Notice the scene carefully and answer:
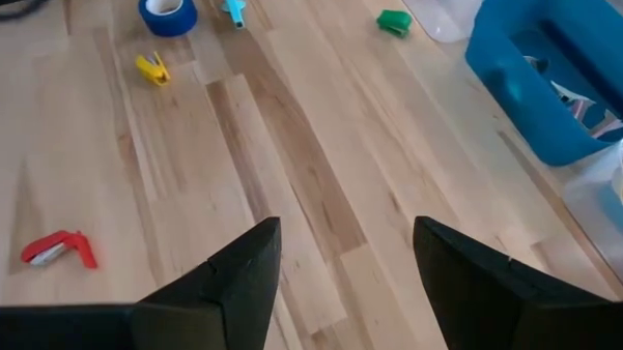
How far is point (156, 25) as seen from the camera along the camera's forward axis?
1.299 feet

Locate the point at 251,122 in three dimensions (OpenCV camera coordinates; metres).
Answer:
(-0.063, -0.056, 0.359)

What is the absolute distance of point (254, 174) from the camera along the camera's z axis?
335 mm

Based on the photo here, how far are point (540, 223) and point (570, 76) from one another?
0.191 metres

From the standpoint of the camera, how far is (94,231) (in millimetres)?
315

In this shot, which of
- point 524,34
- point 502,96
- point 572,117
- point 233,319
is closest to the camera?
point 233,319

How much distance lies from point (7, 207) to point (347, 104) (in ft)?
1.139

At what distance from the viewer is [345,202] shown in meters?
0.322

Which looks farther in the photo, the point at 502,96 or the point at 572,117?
the point at 502,96

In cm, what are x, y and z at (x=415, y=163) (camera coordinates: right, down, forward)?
(10.5, -1.2, 33.7)

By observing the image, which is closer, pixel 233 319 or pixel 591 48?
pixel 233 319

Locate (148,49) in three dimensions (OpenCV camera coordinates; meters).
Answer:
(-0.193, -0.149, 0.402)

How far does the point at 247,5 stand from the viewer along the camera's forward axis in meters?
0.429

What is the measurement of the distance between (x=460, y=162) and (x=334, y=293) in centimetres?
18.2

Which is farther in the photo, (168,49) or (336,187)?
(168,49)

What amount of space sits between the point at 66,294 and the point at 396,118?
1.143ft

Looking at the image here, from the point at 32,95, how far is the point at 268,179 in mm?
285

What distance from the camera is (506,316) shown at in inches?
2.43

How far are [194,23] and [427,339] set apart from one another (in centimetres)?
42.5

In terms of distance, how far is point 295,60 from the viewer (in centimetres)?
39.2

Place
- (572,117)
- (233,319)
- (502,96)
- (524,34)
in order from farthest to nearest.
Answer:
(524,34), (502,96), (572,117), (233,319)

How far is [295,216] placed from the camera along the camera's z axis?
12.48 inches

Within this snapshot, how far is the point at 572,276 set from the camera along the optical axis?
0.950ft
